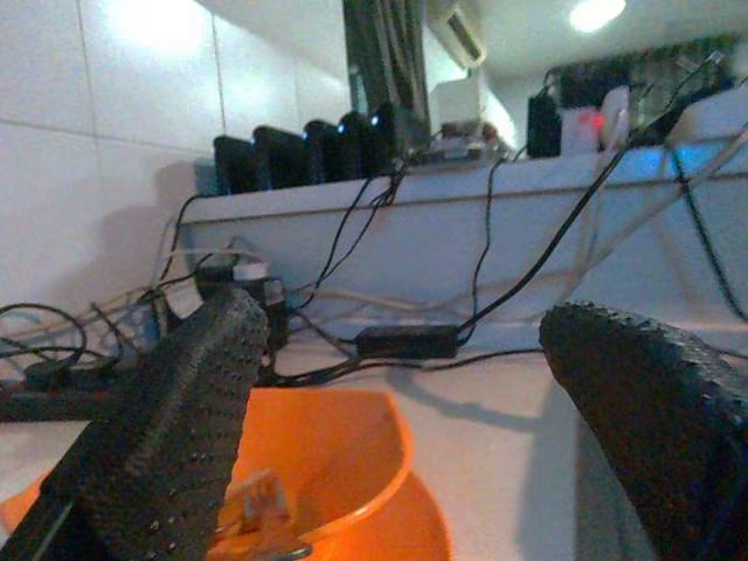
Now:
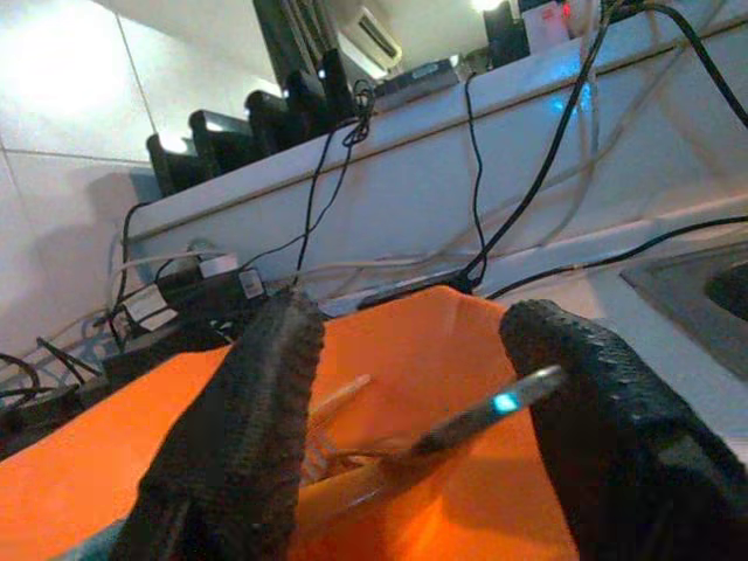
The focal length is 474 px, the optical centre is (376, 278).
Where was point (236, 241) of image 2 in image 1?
[270, 248]
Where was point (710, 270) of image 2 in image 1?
hidden
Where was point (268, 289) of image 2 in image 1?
[288, 298]
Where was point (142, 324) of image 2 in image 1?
[174, 311]
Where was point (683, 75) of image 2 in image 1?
[680, 208]
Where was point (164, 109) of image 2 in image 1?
[236, 105]
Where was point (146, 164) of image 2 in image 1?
[210, 155]
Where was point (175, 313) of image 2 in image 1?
[205, 305]
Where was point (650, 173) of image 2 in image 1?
[635, 285]
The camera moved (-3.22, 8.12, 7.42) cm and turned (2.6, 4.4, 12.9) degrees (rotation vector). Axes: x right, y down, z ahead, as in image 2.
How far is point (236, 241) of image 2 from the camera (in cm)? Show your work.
Same point in image 1: (270, 248)
Lens distortion: small
Without the rotation = (270, 248) rotated by (-2.6, -4.4, -12.9) degrees = (230, 298)
Shift in y = 298 − 241 = 57 px
Pixels from centre = 298 − 278 = 20 px
Depth = (focal length × move down − pixels from centre × move ahead) ÷ shift = (474 × 8.12 − 20 × 7.42) ÷ 57 = (3848.88 − 148.4) ÷ 57 = 3700.48 ÷ 57 = 64.9 cm
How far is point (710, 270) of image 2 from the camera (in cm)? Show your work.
Same point in image 1: hidden, so can't triangulate
Depth by eye ≈ 39.4 cm
